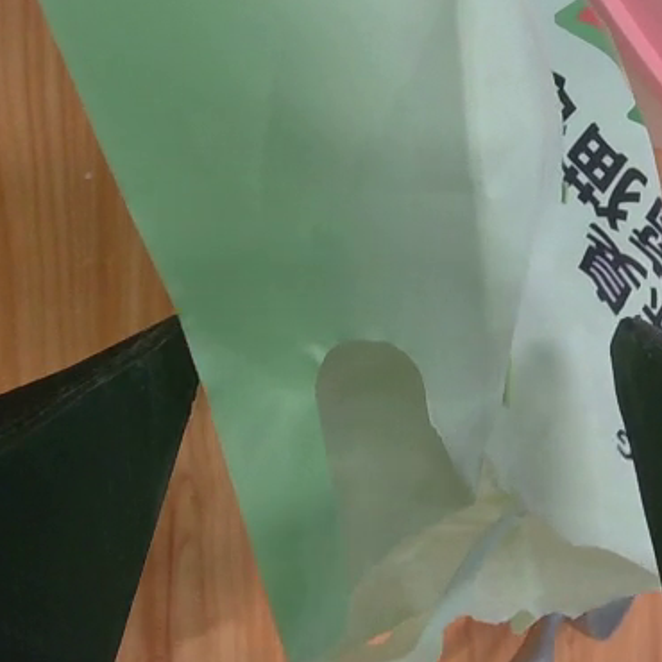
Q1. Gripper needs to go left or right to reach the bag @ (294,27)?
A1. Left.

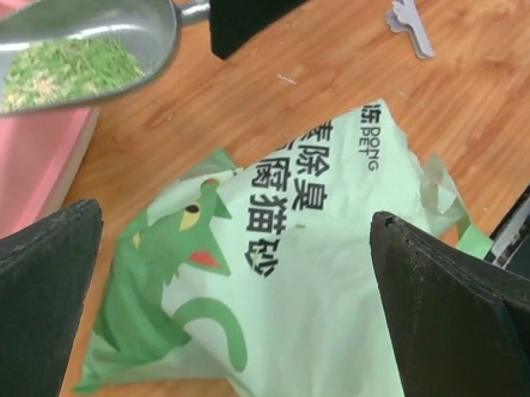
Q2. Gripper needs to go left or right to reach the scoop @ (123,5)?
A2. Left.

